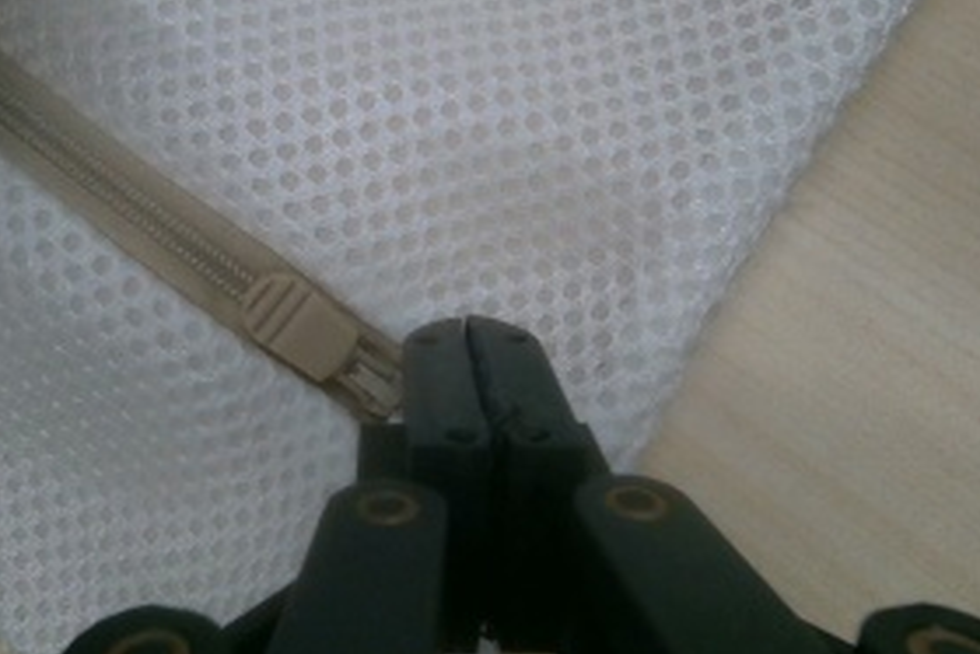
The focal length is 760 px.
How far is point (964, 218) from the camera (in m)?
0.105
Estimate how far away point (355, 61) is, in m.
0.115
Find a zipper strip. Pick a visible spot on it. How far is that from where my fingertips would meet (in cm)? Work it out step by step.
Where the fingertips would meet: at (454, 376), depth ≈ 11.2 cm
Zipper strip: at (211, 260), depth ≈ 11.5 cm
Forward = object depth − fingertip depth = 11.5 − 11.2 = 0.3 cm
Right of the fingertips ≈ -3.6 cm
Down from the fingertips ≈ -1.7 cm
Straight-line distance = √(forward² + right² + down²) = √(0.3² + (-3.6)² + (-1.7)²) = 4.0 cm
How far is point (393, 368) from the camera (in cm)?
11.0
